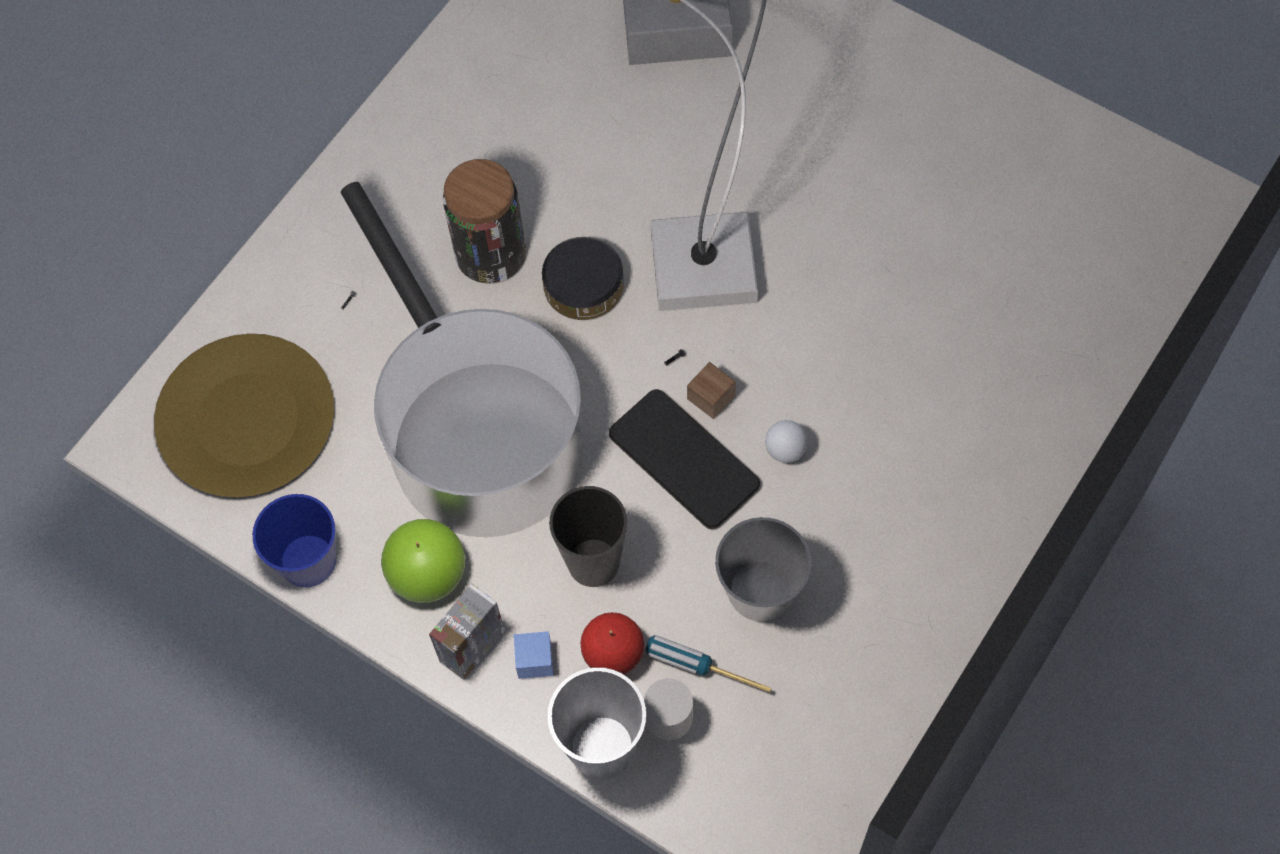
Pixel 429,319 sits 6 feet from the camera.
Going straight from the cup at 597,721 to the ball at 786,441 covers 1 foot.
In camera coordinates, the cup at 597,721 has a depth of 6 feet.
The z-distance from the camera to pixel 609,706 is 6 feet.
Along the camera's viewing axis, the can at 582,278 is 7 feet out.
